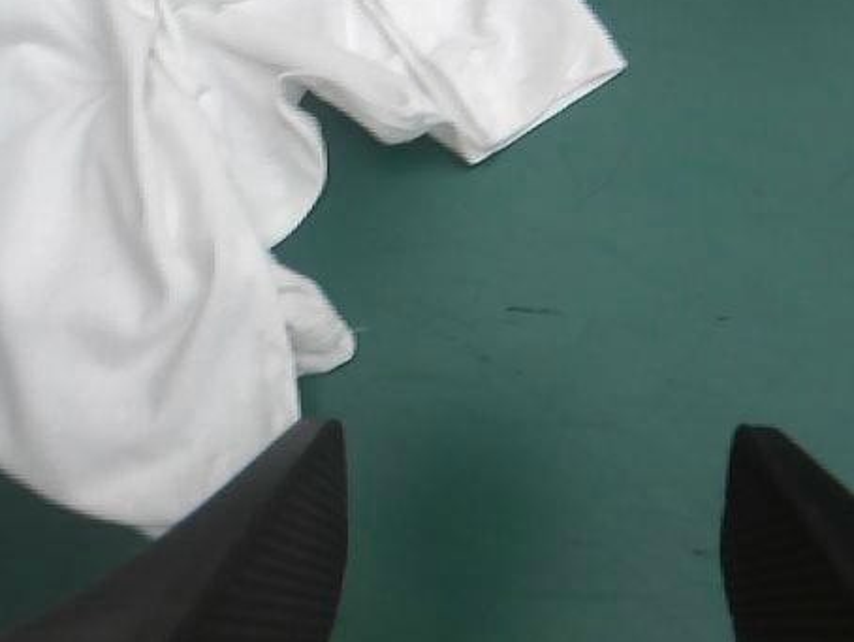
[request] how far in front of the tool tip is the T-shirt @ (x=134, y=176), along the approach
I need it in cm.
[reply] Close to 20.5 centimetres.
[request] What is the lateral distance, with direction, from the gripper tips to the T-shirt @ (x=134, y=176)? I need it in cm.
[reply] From here, 13.6 centimetres to the left.
